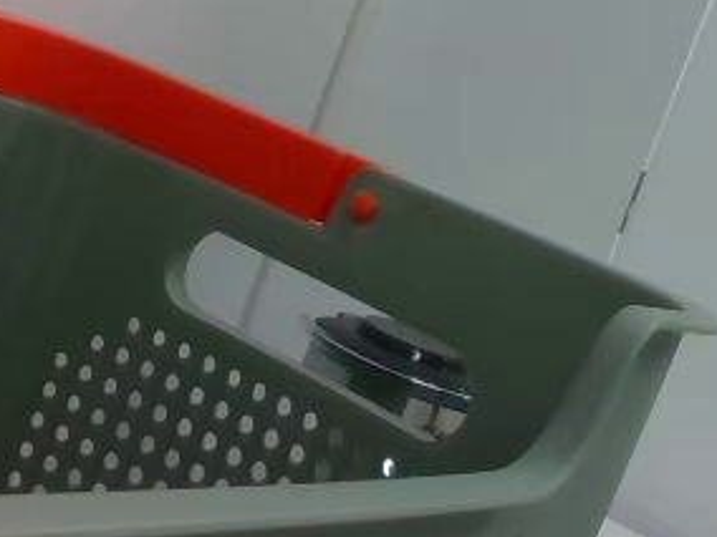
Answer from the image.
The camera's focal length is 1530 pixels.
**Question:** Which one is more distant from the lens: the spot at [675, 124] or the spot at [395, 331]?
**Answer:** The spot at [675, 124].

**Question:** the depth at the spot at [82, 225] (millimeters)?
**Answer:** 484mm.

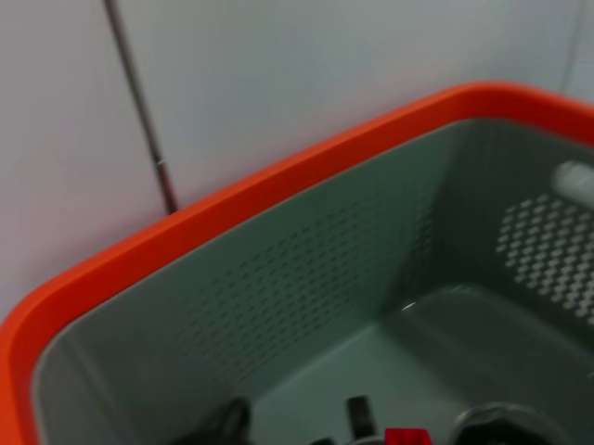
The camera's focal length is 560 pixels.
**Question:** Which one is more distant from the lens: the spot at [350, 150] or the spot at [174, 130]?
**Answer:** The spot at [350, 150].

**Question:** the depth at the spot at [369, 33] (millimeters)?
**Answer:** 347mm.

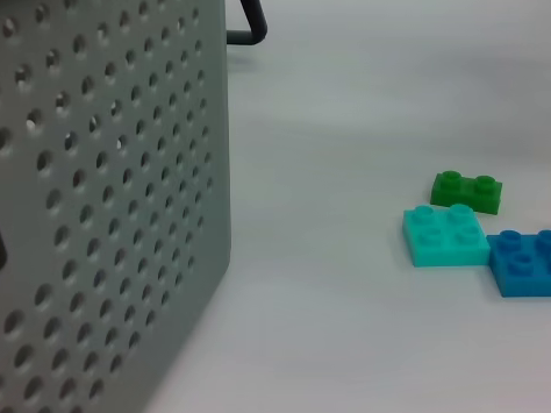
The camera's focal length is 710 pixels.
**Question:** Which one is more distant from the lens: the spot at [16, 291] or the spot at [267, 187]?
**Answer:** The spot at [267, 187].

**Question:** the depth at the spot at [119, 339] (millimeters)?
**Answer:** 205mm.

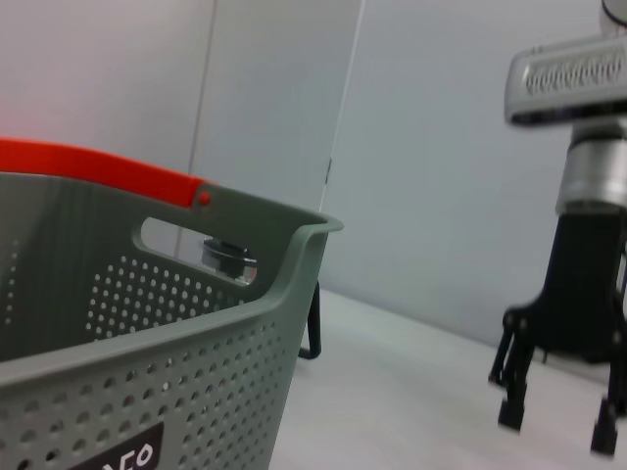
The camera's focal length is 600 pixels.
**Question:** Which one is more distant from the lens: the spot at [460, 444] or the spot at [54, 428]?
**Answer:** The spot at [460, 444].

**Question:** the depth at the spot at [220, 35] (millimeters)?
**Answer:** 630mm.

